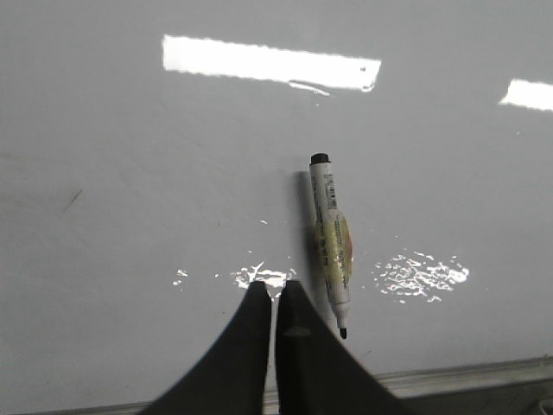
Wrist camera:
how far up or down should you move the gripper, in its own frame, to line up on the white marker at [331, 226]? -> 54 mm down
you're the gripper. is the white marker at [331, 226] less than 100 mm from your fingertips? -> no
